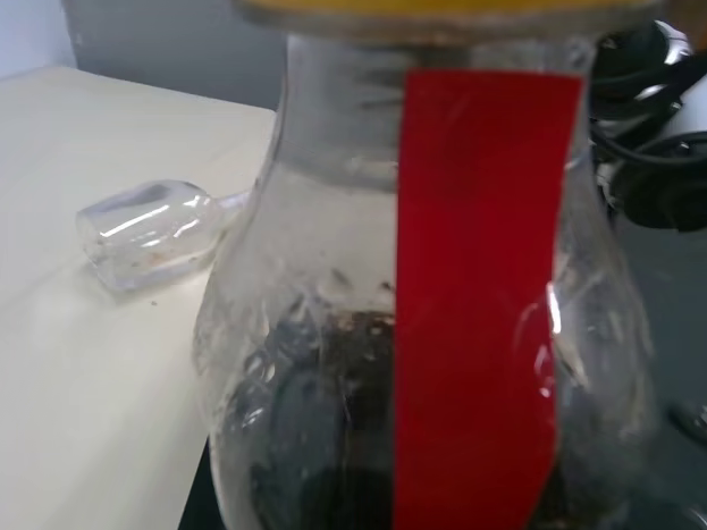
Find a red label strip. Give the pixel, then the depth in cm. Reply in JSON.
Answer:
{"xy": [477, 289], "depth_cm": 6.3}

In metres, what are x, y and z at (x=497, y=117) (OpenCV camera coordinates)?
(0.020, -0.020, 0.061)

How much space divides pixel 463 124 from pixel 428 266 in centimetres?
2.0

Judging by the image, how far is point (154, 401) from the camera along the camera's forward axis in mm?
237

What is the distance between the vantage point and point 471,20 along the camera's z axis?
0.063 meters

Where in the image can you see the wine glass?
(148,233)

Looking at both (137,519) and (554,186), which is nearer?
(554,186)

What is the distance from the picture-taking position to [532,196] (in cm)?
6.5

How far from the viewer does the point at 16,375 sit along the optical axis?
0.239 metres

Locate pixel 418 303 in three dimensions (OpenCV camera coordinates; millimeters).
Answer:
(9, 6, 65)

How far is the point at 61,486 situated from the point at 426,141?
225 millimetres

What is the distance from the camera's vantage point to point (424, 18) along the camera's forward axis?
6.4 centimetres

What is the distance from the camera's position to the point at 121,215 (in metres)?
0.318

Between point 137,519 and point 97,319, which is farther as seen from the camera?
point 97,319

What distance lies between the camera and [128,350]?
0.263 meters

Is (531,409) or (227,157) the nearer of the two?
(531,409)

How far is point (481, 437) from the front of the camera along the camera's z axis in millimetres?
63

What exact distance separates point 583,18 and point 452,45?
0.065ft

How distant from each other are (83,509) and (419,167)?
0.214 metres
